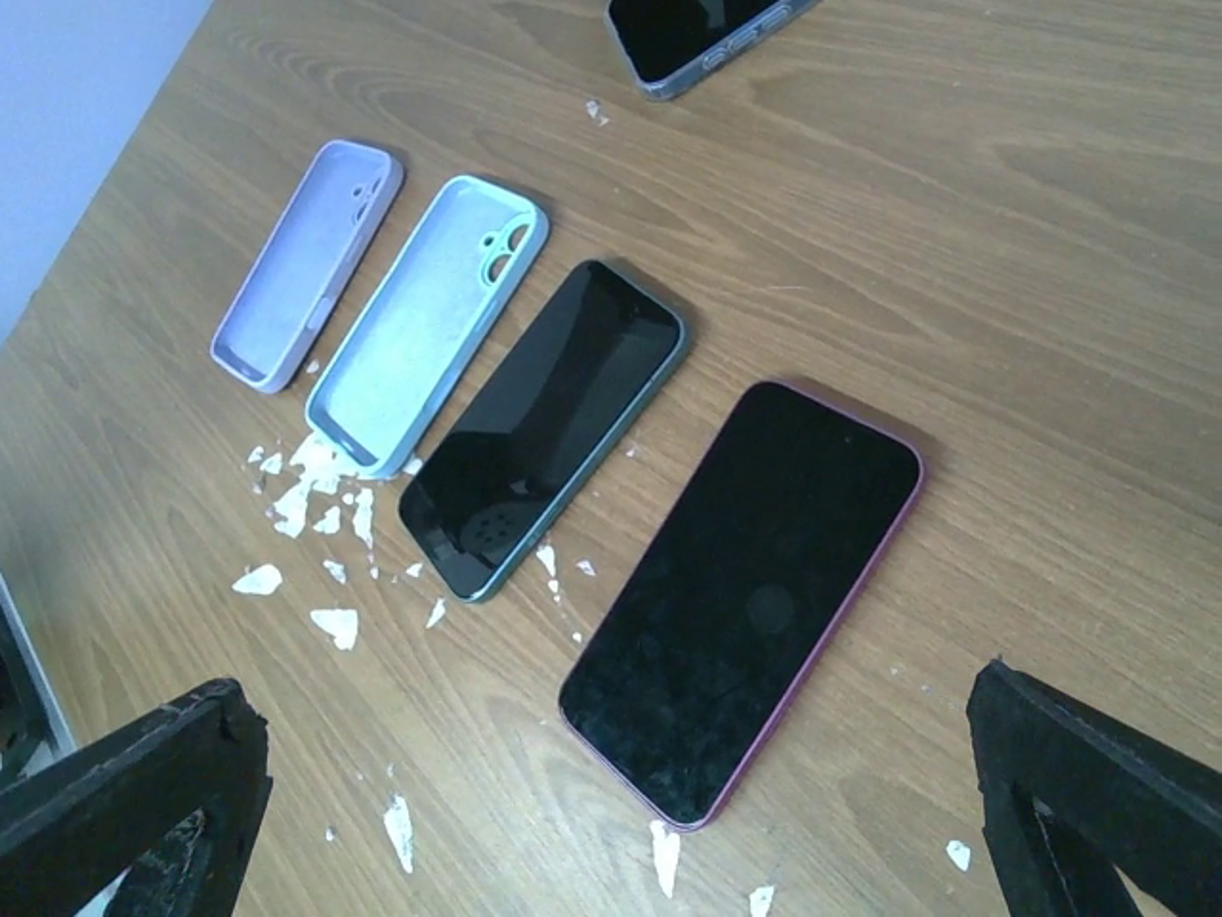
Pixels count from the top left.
<question>Work out how far the phone at pixel (600, 348) is from the camera's viewpoint. Use a full sentence.</question>
<answer>Along the camera's viewing axis, the phone at pixel (600, 348) is 30.8 centimetres out.</answer>
<question>Work out how far the case at pixel (302, 268) is from the camera's viewpoint. Use a full sentence.</question>
<answer>Along the camera's viewing axis, the case at pixel (302, 268) is 43.3 centimetres out.</answer>
<question>how long is the phone at pixel (600, 348)
Use a full sentence.</question>
<answer>The estimate for the length of the phone at pixel (600, 348) is 14.5 centimetres.</answer>
<question>How far apart, point to point, are the phone at pixel (600, 348) and the case at pixel (302, 268)? Use a full sentence.</question>
<answer>Measured point to point, the phone at pixel (600, 348) and the case at pixel (302, 268) are 22.6 centimetres apart.</answer>
